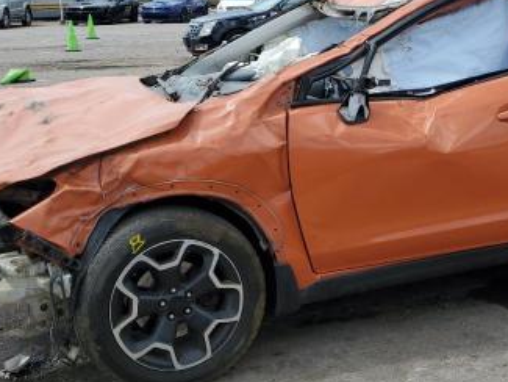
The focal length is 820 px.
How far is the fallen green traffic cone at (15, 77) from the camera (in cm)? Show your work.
Opposite edges: (0, 81), (35, 77)
True size: about 25.6 cm
Size in pixels = sqrt((35 - 0)^2 + (81 - 77)^2) = 35 px
Depth = focal length * true size / size in pixels = 820 * 25.6 / 35 = 599.8 cm
